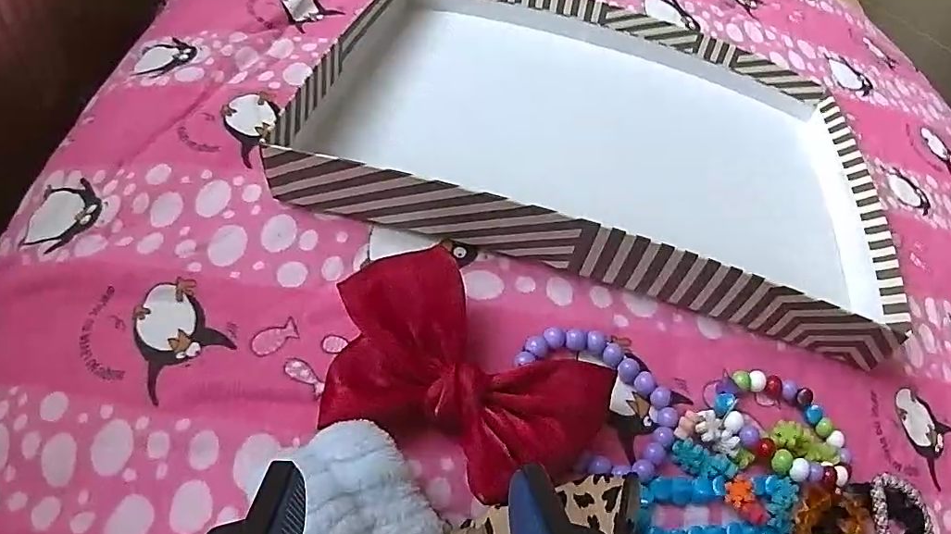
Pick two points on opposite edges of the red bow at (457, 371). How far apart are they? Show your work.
True size ≈ 9.5 cm
Endpoints: (359, 327), (595, 435)
Size in pixels = sqrt((595 - 359)^2 + (435 - 327)^2) = 260 px
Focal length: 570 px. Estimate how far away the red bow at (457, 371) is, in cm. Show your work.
Depth = focal length * true size / size in pixels = 570 * 9.5 / 260 = 20.8 cm
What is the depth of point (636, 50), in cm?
34.4
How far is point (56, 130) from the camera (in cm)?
45.7
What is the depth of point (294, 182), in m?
0.253
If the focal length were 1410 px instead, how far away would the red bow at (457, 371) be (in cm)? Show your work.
Depth = focal length * true size / size in pixels = 1410 * 9.5 / 260 = 51.5 cm
